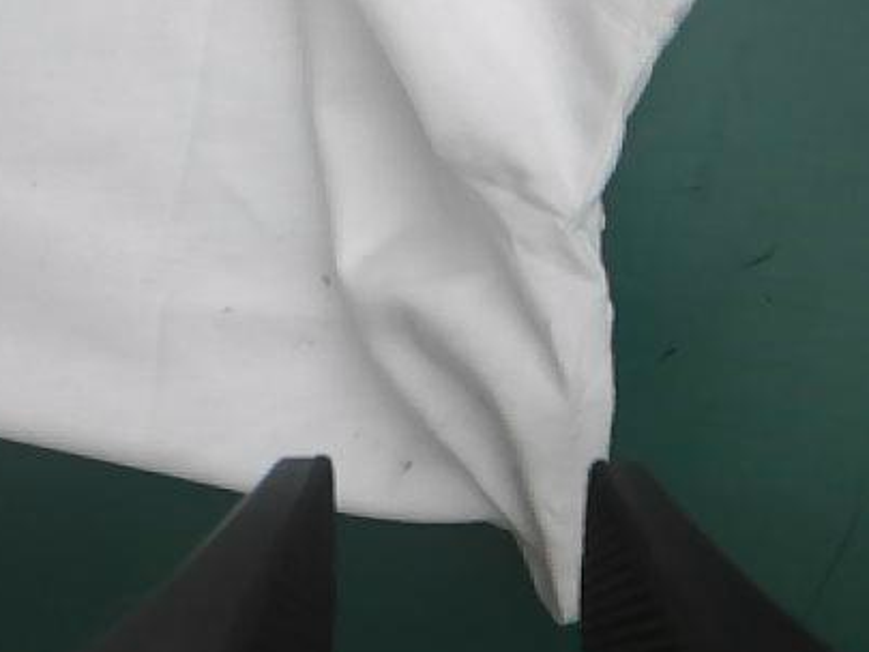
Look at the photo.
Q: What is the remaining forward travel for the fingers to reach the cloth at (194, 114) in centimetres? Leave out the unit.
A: 16.2
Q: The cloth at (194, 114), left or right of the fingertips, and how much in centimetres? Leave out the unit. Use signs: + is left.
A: +6.6
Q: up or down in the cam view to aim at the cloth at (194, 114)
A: up
